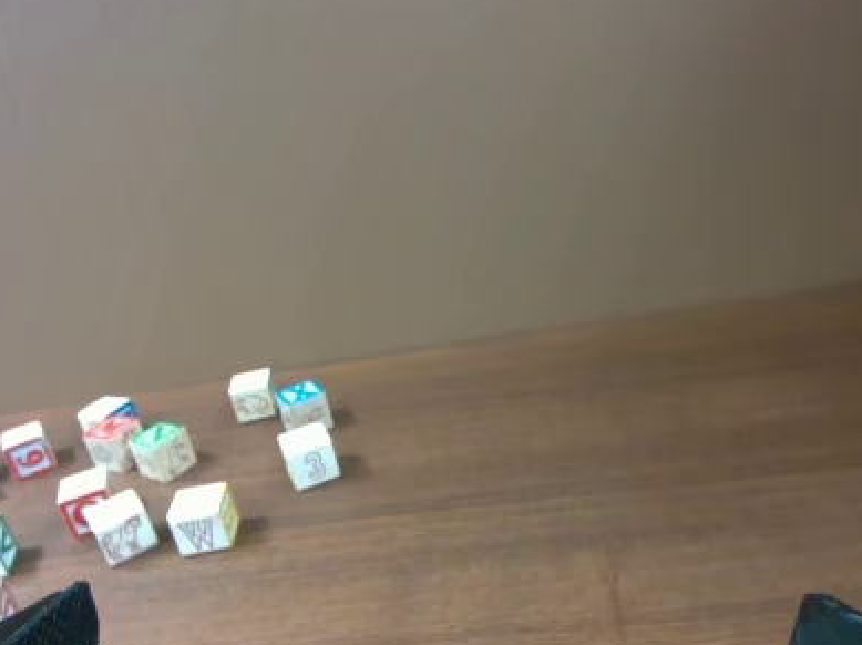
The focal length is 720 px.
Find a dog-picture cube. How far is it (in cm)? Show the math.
Position in the image: (118, 519)
Opposite edges: (107, 498), (136, 556)
Apparent size = √((136 − 107)² + (556 − 498)²) = 65 px
Actual size ≈ 3.9 cm
Distance = focal length × actual size / apparent size = 720 × 3.9 / 65 = 43.2 cm
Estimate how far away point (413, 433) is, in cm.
50.8
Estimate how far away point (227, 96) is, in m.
0.546
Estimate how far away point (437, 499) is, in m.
0.433
